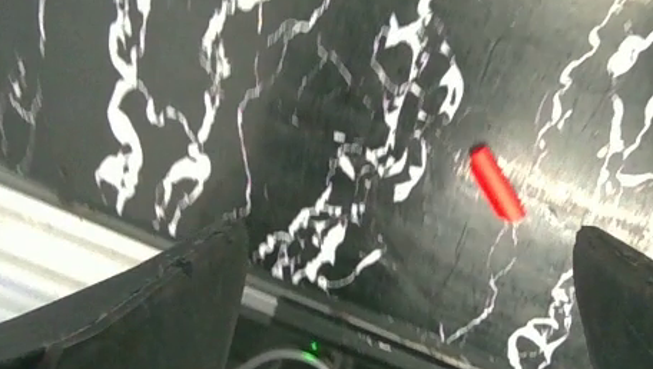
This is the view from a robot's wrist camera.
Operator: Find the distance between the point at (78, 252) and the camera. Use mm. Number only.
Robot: 395
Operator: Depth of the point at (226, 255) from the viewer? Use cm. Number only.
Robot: 14.0
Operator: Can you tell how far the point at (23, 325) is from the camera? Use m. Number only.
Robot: 0.093
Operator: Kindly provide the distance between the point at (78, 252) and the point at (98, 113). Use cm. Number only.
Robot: 8.8
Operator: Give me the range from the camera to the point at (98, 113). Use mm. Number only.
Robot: 365
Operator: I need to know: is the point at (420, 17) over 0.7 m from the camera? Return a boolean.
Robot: false
